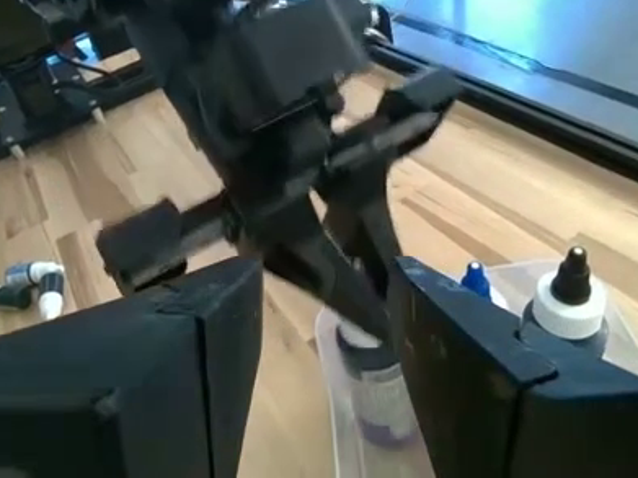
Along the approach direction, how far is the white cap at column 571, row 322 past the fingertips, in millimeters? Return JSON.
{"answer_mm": 89}
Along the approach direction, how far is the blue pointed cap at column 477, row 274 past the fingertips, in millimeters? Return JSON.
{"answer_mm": 98}
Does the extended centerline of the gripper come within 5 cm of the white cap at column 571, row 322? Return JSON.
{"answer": false}
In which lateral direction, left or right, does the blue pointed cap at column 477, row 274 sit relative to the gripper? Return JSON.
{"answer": "right"}
